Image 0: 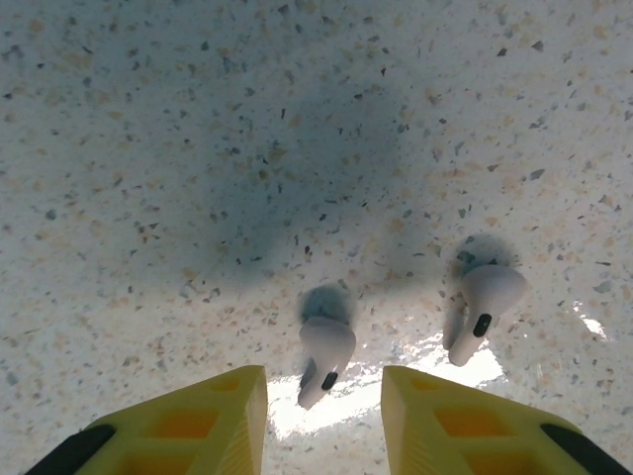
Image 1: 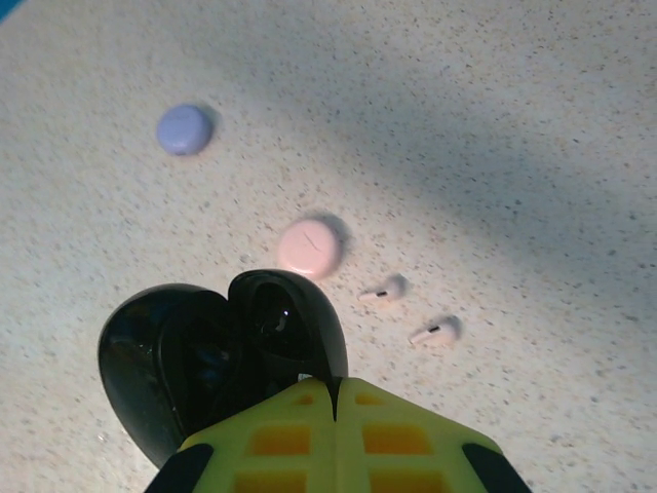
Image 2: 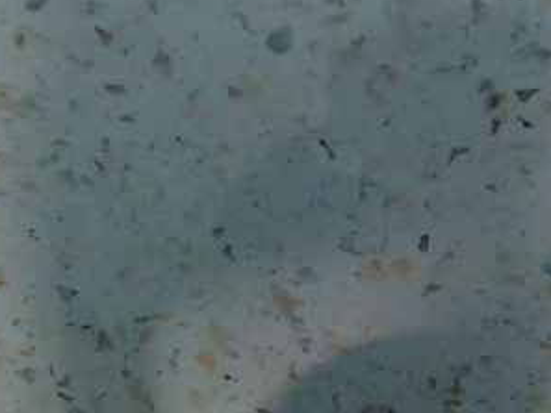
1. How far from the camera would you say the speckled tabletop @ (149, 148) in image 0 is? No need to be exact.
The speckled tabletop @ (149, 148) in image 0 sits about 11 centimeters away.
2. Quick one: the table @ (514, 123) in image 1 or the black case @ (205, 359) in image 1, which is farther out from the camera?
It would be the table.
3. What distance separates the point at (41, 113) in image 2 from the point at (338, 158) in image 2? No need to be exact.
4 centimeters
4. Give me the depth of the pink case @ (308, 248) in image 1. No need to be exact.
About 30 centimeters from the camera.
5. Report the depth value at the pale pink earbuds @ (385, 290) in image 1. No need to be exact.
Its depth is about 30 centimeters.
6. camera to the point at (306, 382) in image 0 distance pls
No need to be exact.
Depth: 12 centimeters.
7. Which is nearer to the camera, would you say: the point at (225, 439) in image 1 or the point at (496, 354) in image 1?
Going with the point at (225, 439) in image 1.
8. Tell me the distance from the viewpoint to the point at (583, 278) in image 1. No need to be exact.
The depth is 28 centimeters.
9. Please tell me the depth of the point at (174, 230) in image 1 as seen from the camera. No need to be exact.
Estimated at 35 centimeters.
